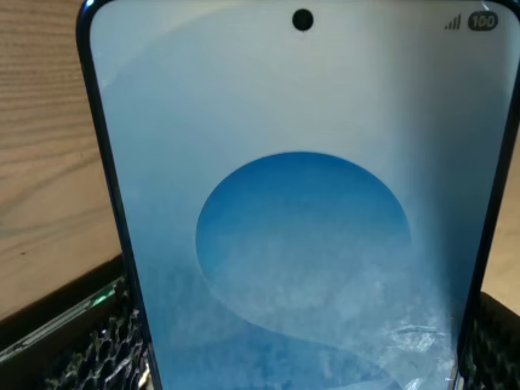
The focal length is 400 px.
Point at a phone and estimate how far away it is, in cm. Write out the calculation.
Location: (308, 105)
Edge pixels: (109, 187), (502, 187)
Apparent size = 502 - 109 = 393 px
True size ≈ 7.4 cm
Distance = focal length · true size / apparent size = 400 · 7.4 / 393 = 7.5 cm
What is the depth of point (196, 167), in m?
0.073
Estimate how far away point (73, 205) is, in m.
0.258
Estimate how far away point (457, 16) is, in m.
0.063
